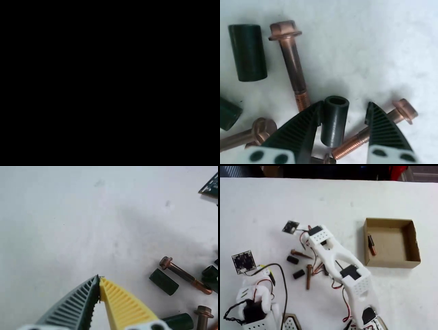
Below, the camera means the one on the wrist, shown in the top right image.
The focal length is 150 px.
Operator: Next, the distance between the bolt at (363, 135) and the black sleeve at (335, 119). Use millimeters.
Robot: About 31mm apart.
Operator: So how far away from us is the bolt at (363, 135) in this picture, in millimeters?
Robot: Looks like 133mm.
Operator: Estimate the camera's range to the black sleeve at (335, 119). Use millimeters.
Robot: Somewhere near 122mm.
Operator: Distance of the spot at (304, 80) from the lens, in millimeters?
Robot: 126mm.
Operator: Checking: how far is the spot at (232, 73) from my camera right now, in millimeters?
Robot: About 127mm from the camera.
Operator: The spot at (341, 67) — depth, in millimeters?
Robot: Estimated at 122mm.
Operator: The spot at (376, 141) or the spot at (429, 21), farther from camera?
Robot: That would be the spot at (429, 21).
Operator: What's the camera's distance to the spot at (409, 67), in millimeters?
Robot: It's 123mm away.
